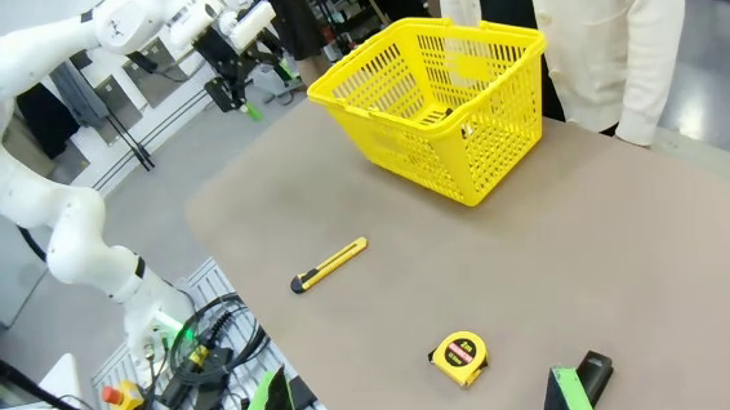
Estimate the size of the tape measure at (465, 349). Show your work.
Actual span ~ 5.8 cm
Edges: (446, 373), (477, 335)
Span in the image = sqrt((477 - 446)**2 + (373 - 335)**2) = 49 px
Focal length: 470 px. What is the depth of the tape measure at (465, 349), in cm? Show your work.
Depth = focal length * actual span / span in the image = 470 * 5.8 / 49 = 55.6 cm
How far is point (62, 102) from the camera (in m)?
3.101
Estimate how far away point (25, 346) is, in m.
2.812
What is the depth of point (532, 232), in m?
0.642
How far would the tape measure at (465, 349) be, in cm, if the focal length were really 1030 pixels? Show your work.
Depth = focal length * actual span / span in the image = 1030 * 5.8 / 49 = 121.9 cm
